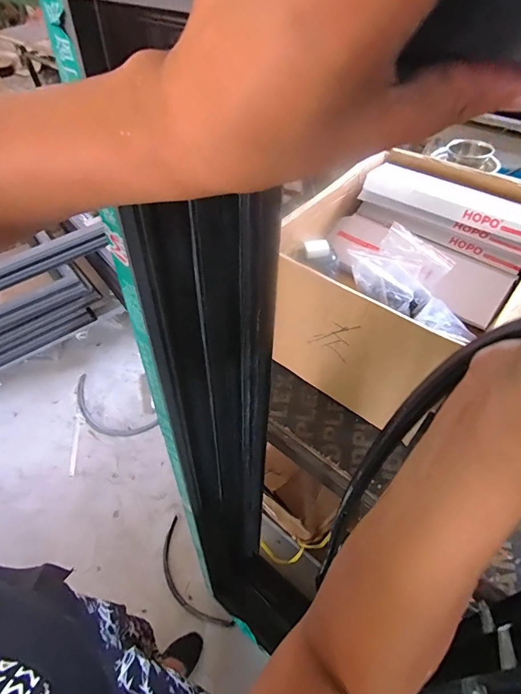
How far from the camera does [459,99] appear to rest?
125 mm

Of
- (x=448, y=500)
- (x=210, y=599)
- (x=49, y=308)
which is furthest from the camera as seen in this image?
(x=49, y=308)

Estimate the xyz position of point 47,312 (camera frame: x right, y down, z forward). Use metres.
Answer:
(-0.909, -0.147, 1.670)

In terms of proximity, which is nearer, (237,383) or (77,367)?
(237,383)

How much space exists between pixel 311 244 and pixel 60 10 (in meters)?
0.706

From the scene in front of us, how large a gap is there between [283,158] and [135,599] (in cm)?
150.2

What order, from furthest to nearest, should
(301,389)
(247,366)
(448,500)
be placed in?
(301,389) → (247,366) → (448,500)

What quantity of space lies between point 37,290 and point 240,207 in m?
1.559

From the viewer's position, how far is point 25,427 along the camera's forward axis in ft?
5.625

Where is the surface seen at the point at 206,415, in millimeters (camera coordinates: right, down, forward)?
(-77, 99, 561)

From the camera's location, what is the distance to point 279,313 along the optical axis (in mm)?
792

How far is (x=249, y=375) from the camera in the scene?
600 mm

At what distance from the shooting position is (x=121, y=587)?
4.246 feet

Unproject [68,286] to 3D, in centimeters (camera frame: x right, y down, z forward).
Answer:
(-82.6, -26.1, 168.0)

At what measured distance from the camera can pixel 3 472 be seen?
1.600 m

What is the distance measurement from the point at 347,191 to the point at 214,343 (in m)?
0.666

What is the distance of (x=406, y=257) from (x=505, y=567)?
53.9cm

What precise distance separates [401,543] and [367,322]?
1.623 ft

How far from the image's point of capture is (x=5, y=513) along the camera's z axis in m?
1.505

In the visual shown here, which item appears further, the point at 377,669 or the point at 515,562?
the point at 515,562

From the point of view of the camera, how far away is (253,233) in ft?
1.411

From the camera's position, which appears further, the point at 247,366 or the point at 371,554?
the point at 247,366

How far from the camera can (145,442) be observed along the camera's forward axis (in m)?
1.644
